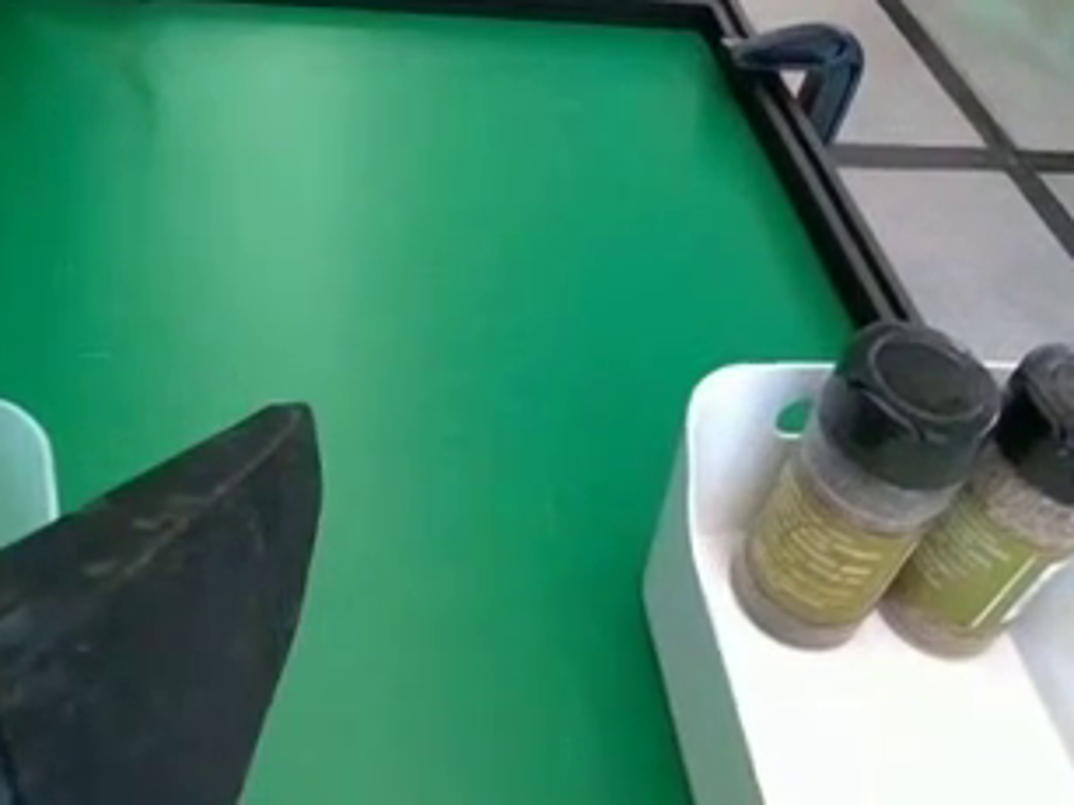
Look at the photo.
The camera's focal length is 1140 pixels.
Quick check: width of the lid at <911, 393>?

1.6 in

Looking at the picture, what's the actual width of the jar at <879, 460>?

1.6 in

How far is the yellow label at <827, 565> from me, looking through this camera?

13.0 in

